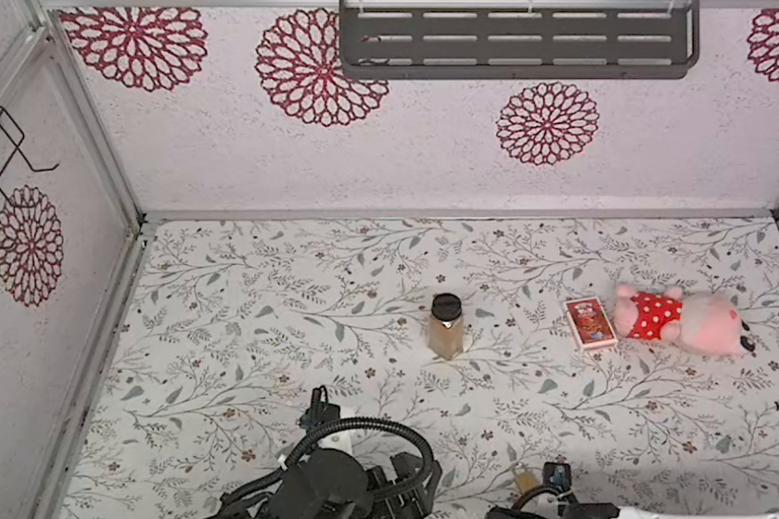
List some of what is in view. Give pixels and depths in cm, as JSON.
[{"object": "red playing card box", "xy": [588, 318], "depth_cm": 107.1}, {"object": "pink plush toy", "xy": [710, 324], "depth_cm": 100.8}]
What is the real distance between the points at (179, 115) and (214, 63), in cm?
11.9
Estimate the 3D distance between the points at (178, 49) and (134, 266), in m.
0.384
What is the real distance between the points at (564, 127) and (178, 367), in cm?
72.6
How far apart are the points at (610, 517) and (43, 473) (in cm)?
80.7
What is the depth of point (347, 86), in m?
1.089
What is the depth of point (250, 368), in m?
1.032
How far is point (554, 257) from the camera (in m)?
1.180
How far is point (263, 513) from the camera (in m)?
0.595
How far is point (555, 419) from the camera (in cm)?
98.5
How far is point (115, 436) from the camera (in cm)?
96.4
